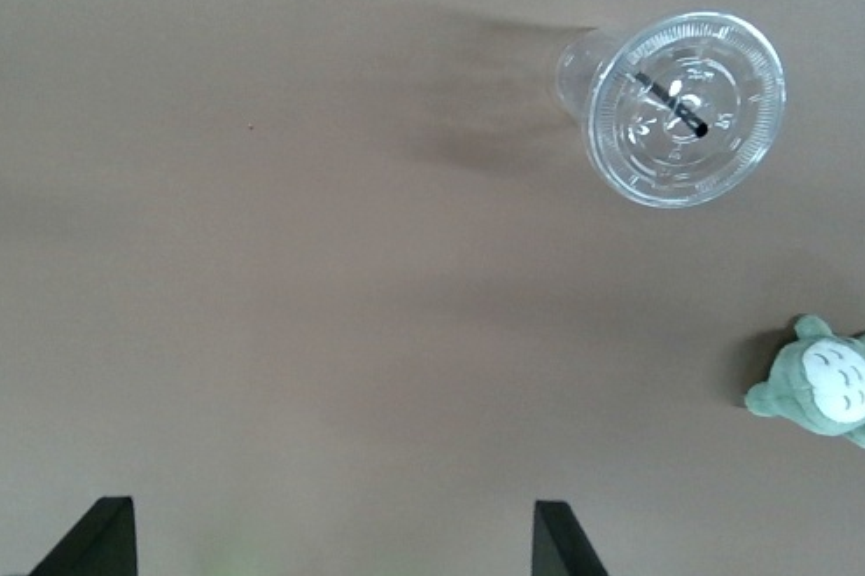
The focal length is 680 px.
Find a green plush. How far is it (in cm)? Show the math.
Position in the image: (830, 382)
Endpoints: (811, 430), (840, 336)
Size in the image = √((840 - 811)² + (430 - 336)²) = 98 px
True size ≈ 7.6 cm
Depth = focal length · true size / size in the image = 680 · 7.6 / 98 = 52.7 cm
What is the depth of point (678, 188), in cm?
35.5
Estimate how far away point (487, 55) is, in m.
0.460
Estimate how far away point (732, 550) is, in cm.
65.4
